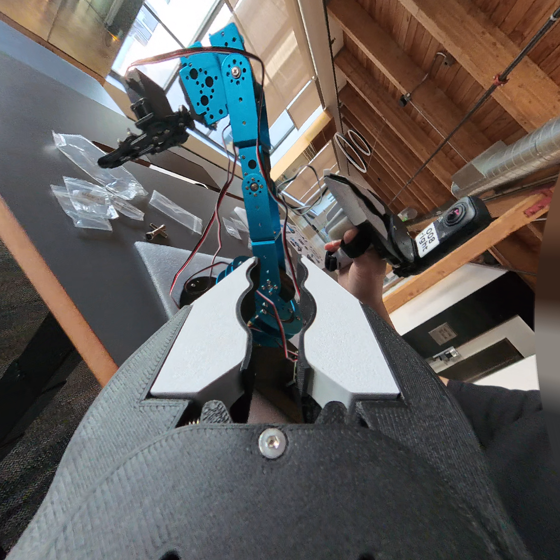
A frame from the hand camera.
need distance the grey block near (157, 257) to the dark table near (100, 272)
0.074 metres
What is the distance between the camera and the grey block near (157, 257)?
0.297 metres
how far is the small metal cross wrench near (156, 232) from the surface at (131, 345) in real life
0.177 metres
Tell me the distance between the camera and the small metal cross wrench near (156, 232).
0.326 metres
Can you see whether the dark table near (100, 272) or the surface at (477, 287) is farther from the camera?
the surface at (477, 287)
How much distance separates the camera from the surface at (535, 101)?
2.238 metres
